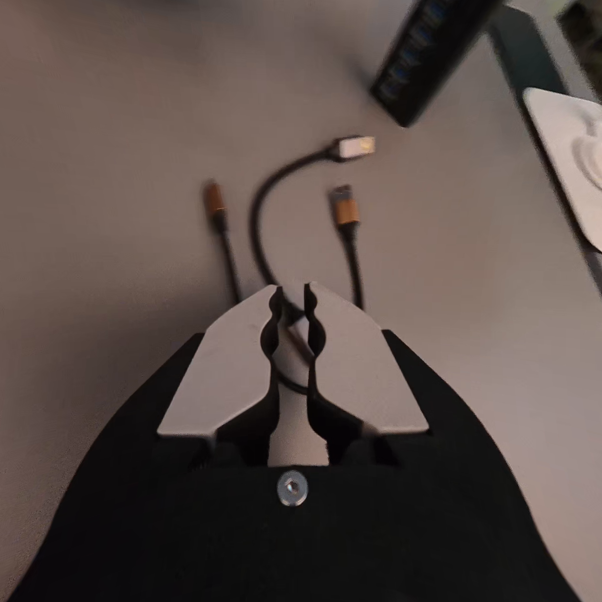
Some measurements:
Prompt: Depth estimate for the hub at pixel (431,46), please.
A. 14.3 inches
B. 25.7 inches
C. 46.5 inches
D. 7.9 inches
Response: D.

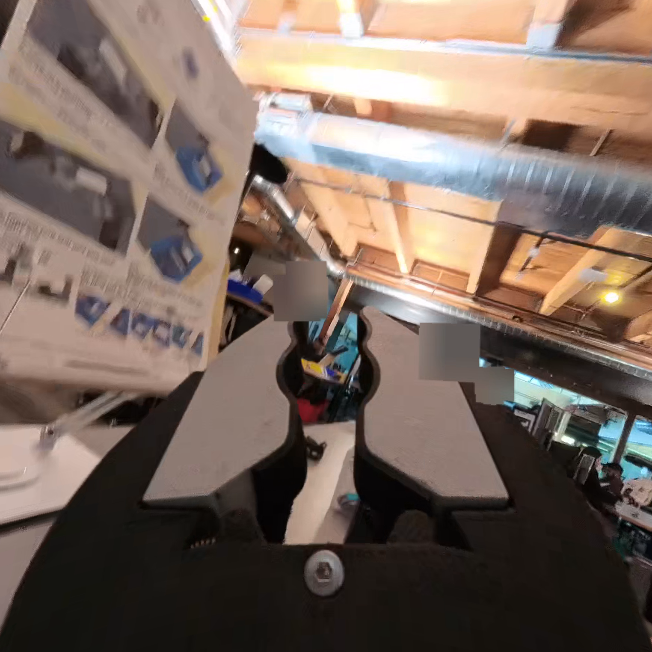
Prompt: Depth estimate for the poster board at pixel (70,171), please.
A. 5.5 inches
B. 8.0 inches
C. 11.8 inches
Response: C.

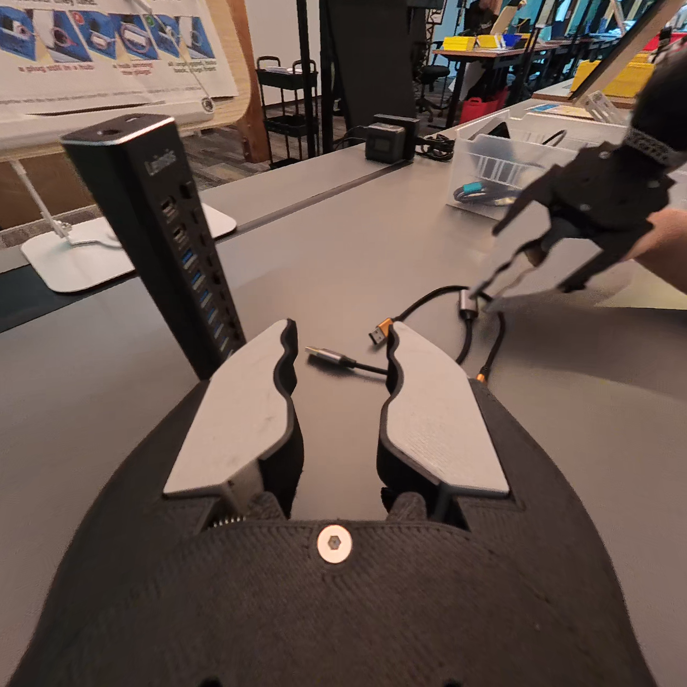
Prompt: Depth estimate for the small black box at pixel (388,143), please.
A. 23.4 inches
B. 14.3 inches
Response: A.

